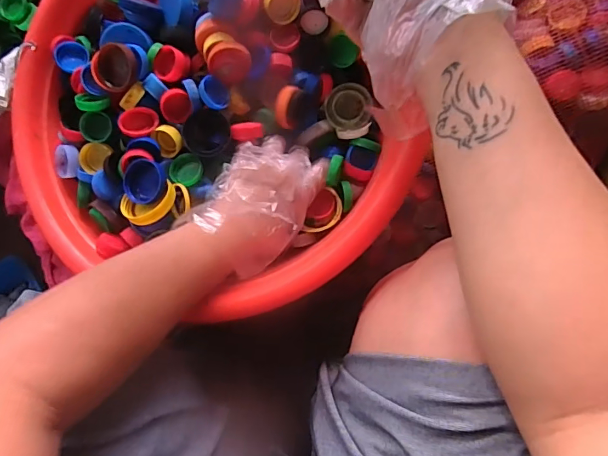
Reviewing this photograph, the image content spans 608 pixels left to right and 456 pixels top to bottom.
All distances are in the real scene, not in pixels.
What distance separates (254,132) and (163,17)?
142 millimetres

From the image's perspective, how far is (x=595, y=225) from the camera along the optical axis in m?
0.221

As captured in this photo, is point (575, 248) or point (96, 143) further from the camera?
point (96, 143)

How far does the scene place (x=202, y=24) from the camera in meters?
0.388

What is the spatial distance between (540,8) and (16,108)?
51.7cm

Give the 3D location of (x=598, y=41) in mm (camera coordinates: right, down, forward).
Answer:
(264, -170, 418)

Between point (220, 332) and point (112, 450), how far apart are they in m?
0.300

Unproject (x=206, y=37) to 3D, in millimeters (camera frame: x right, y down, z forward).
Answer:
(-91, -175, 390)

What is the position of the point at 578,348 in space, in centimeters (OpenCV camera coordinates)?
(12.4, 5.5, 21.4)

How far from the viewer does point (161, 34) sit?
0.399 metres

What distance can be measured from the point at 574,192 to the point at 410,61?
0.351ft

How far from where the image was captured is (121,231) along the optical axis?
0.401 meters

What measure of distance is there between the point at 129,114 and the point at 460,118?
28.0 centimetres

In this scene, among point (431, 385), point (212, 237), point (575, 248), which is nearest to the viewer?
point (575, 248)

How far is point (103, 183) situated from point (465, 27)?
31.9 cm

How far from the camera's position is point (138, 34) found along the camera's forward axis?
38.6 centimetres

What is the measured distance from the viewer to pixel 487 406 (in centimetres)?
27.1

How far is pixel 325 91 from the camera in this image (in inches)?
16.93

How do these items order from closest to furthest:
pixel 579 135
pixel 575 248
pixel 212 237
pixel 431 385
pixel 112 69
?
pixel 575 248, pixel 431 385, pixel 212 237, pixel 112 69, pixel 579 135

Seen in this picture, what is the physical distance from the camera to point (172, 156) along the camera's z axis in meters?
0.403

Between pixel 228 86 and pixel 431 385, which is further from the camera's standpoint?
pixel 228 86

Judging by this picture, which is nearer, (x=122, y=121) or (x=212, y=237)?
(x=212, y=237)

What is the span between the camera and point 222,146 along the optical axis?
15.64 inches
